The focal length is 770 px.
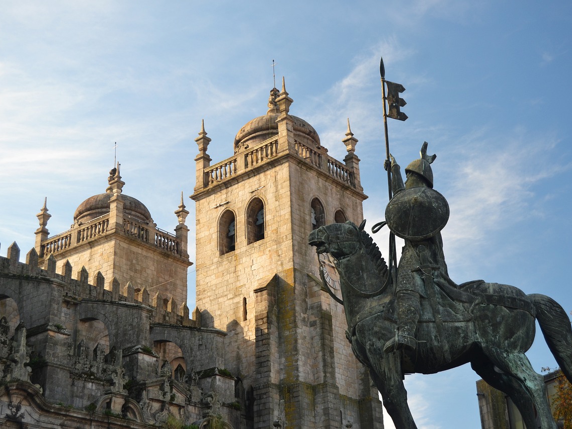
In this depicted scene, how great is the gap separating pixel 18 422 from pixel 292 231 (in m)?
15.2

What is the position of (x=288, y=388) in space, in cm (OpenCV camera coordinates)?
(8, 702, 3114)

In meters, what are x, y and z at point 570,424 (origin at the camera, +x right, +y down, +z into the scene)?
(8.13, 5.99, 22.10)

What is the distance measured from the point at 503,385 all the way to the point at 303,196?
25085 millimetres

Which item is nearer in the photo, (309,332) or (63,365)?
(63,365)

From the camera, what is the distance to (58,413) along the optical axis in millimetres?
22849

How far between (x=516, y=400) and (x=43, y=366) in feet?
57.6

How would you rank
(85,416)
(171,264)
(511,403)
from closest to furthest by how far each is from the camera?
(85,416), (511,403), (171,264)

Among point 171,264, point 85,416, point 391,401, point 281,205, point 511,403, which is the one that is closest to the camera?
point 391,401

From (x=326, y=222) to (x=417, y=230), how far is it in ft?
82.3

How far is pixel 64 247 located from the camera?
40.6 metres

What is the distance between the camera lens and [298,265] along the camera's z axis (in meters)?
33.3

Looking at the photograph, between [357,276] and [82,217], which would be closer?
[357,276]

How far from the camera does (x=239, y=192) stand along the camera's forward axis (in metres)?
36.9

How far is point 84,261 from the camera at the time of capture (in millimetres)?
39375

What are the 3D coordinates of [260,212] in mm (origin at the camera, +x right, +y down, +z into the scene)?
(-1210, -71, 36399)

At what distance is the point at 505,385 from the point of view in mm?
10433

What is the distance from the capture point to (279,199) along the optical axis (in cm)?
3487

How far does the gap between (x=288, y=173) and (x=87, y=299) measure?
10572 millimetres

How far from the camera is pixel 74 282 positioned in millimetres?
31400

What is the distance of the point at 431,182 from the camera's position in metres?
11.6

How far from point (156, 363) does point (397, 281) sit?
62.9ft

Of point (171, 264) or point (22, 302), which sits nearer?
point (22, 302)
